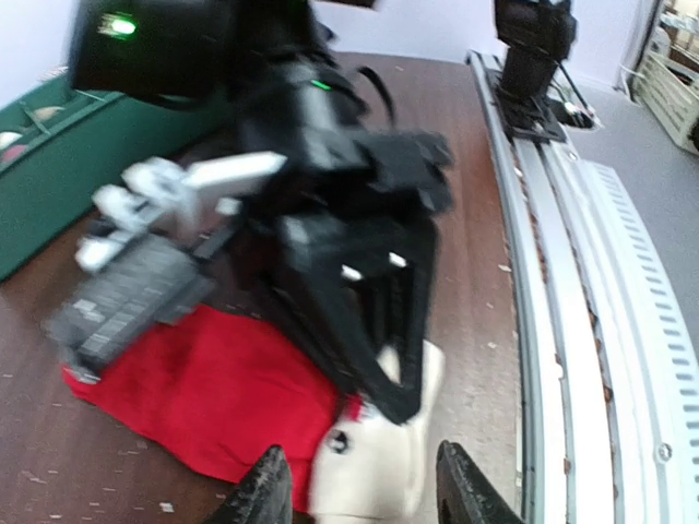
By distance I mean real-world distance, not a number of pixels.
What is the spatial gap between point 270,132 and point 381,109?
265 millimetres

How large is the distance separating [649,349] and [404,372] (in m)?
0.166

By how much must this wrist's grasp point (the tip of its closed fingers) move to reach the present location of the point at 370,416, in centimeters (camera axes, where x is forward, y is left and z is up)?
(3.8, -0.3, -0.2)

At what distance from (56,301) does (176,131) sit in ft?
0.589

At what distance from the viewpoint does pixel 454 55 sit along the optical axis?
547mm

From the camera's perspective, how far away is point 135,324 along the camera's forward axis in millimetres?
91

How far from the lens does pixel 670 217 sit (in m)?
0.260

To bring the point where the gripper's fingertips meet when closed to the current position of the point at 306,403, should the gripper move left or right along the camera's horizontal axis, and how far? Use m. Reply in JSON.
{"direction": "left", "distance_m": 0.024}

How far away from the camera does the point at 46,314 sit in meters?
0.192

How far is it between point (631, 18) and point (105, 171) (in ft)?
2.554

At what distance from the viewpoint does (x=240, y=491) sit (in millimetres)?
67

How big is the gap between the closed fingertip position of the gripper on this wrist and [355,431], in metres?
0.035

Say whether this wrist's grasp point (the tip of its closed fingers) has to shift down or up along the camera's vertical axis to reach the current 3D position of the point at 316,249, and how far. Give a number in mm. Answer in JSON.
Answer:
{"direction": "up", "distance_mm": 60}

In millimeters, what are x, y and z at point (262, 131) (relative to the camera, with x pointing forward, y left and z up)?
(134, 38, 55)

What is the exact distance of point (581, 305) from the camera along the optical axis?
0.662 ft

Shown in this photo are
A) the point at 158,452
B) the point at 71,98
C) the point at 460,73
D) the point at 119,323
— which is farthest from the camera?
the point at 460,73

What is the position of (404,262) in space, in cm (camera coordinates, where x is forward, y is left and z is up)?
(14.0, -1.7, 0.4)

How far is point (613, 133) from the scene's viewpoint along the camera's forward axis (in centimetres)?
36.2

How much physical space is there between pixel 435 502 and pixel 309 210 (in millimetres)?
132

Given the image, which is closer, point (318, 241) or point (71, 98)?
point (318, 241)

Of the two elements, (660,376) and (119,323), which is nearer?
(119,323)

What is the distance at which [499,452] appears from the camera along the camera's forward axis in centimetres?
14.9

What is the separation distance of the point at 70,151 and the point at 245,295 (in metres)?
0.185

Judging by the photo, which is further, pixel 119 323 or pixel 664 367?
pixel 664 367

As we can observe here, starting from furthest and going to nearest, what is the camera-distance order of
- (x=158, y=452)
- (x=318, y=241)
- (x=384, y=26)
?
(x=384, y=26) > (x=158, y=452) > (x=318, y=241)

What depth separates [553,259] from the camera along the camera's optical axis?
22.7cm

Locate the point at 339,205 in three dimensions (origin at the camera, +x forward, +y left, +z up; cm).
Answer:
(12.0, 0.7, 2.2)
